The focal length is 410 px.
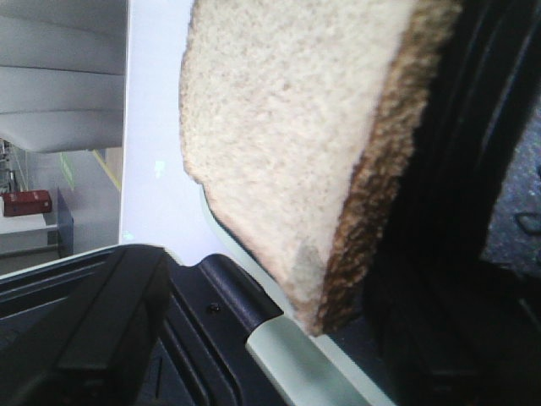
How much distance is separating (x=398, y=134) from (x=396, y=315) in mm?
44

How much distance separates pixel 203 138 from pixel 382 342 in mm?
119

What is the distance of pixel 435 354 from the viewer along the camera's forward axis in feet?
0.246

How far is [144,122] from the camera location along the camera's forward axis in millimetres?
446

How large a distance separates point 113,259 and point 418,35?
3.50 inches

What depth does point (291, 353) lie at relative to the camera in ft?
0.506

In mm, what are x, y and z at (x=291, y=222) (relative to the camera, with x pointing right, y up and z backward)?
(7, -13, -137)

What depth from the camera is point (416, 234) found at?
0.115m

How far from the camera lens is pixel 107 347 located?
0.073 meters

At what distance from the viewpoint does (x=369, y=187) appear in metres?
0.111

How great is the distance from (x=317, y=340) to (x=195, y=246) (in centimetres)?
22.7

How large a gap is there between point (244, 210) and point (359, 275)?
2.29 inches

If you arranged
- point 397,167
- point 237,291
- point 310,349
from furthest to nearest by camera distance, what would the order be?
point 237,291 → point 310,349 → point 397,167

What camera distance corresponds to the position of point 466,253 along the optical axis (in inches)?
4.21

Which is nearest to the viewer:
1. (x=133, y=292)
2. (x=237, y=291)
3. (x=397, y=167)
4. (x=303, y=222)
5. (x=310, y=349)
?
(x=133, y=292)

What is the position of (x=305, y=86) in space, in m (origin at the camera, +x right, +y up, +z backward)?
(0.010, 0.030, -0.127)

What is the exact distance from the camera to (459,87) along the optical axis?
3.97 inches

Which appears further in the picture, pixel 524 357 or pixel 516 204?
pixel 516 204

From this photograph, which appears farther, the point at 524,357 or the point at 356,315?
the point at 356,315

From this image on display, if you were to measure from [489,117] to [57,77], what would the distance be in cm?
133.5

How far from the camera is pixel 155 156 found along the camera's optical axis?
16.78 inches

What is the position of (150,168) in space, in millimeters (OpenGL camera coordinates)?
(-129, 16, -442)

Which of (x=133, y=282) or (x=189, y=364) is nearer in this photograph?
(x=133, y=282)
